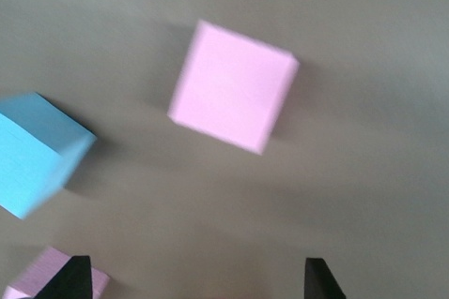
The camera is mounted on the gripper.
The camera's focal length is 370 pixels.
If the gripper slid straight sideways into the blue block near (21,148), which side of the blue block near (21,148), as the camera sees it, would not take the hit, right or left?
Left.
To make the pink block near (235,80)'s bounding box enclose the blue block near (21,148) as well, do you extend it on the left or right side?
Left.
